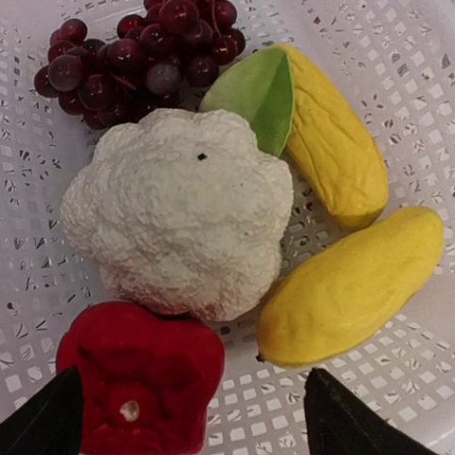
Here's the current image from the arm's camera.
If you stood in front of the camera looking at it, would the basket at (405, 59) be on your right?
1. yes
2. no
2
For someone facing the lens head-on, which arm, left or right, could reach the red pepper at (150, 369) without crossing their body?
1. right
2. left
1
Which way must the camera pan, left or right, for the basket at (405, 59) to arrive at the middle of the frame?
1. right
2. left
1
